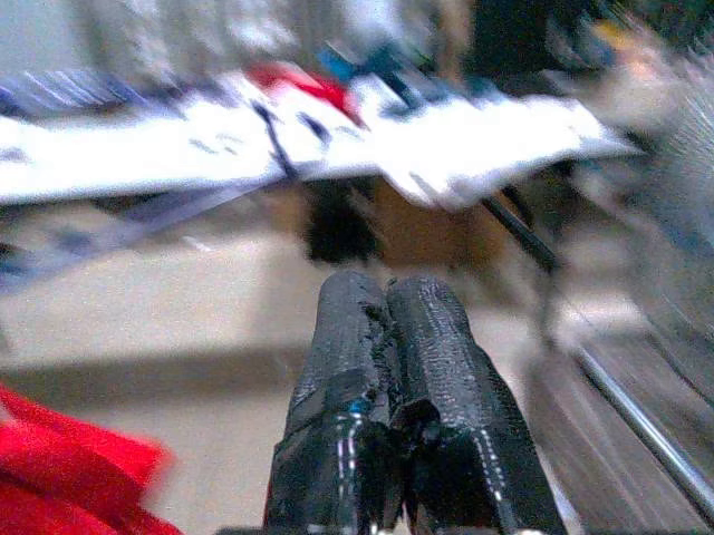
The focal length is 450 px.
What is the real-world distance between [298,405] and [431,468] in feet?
0.064

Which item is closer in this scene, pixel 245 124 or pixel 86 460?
pixel 86 460

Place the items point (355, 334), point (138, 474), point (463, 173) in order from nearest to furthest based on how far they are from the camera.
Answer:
point (355, 334)
point (138, 474)
point (463, 173)

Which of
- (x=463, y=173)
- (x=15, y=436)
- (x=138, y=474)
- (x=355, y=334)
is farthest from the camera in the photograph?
(x=463, y=173)

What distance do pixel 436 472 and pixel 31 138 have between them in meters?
1.027

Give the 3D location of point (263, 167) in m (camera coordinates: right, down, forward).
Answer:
(-0.148, -0.150, 0.703)

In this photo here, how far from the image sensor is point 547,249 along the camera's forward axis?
85.1 centimetres

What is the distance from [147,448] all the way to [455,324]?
1.095 feet

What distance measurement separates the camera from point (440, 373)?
0.063 m

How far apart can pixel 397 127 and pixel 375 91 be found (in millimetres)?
95

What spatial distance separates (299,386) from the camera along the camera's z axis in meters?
0.064

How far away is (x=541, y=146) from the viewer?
0.661m

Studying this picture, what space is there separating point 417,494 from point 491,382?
1.8cm

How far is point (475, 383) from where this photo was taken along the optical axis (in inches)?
2.41

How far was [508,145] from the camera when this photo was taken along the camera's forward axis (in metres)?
0.663

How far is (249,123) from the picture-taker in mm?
834

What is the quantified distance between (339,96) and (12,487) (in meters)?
0.719

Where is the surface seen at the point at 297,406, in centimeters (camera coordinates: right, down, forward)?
(-0.8, 2.0, 6.1)

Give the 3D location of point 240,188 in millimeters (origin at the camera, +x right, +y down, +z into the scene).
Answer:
(-178, -113, 678)

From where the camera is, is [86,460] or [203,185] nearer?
[86,460]

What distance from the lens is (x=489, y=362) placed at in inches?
2.67

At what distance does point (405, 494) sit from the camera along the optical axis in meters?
0.062

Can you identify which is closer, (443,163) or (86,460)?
(86,460)
